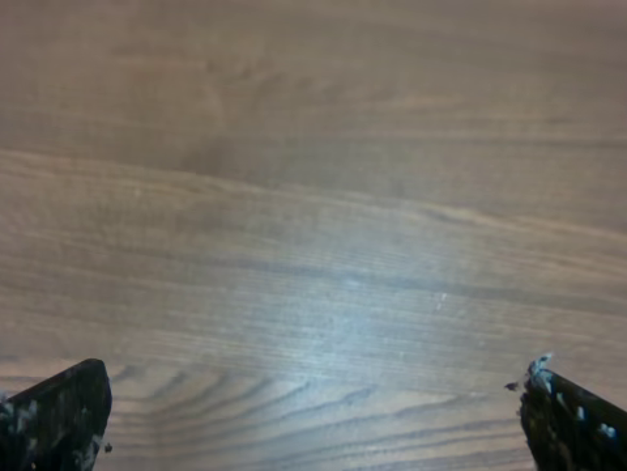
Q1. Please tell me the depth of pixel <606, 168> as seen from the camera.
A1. 420mm

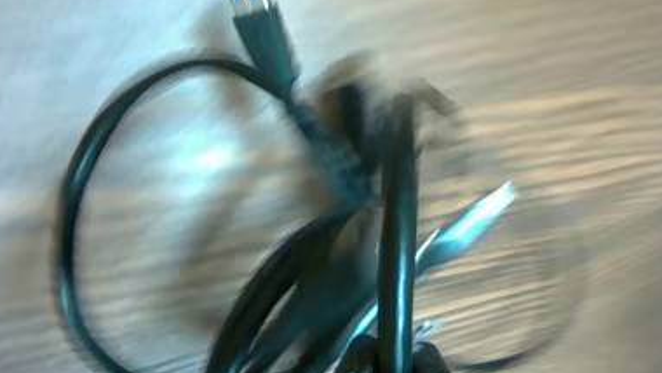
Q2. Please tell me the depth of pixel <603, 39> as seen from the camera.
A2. 290mm

